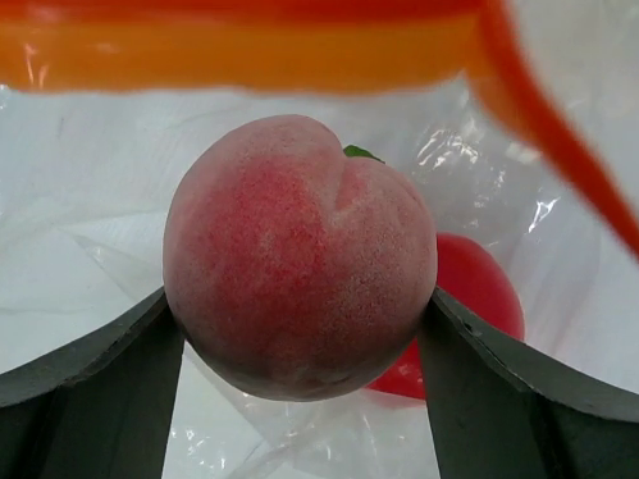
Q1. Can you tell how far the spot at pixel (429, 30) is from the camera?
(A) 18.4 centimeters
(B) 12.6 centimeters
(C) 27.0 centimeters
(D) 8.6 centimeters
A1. (C)

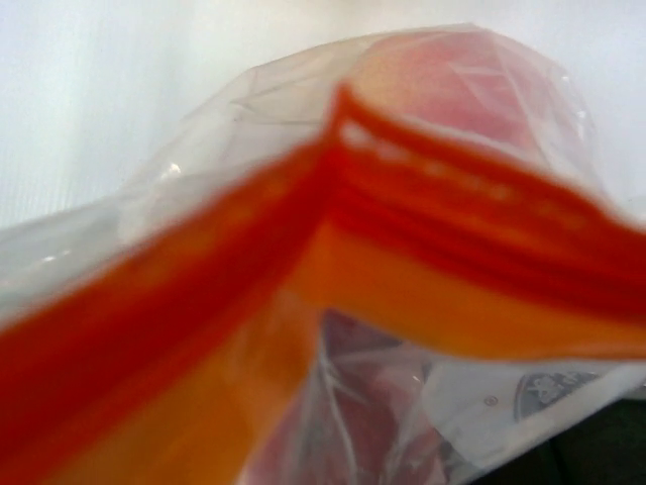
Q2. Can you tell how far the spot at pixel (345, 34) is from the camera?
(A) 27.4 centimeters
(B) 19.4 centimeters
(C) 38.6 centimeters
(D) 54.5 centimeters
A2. (B)

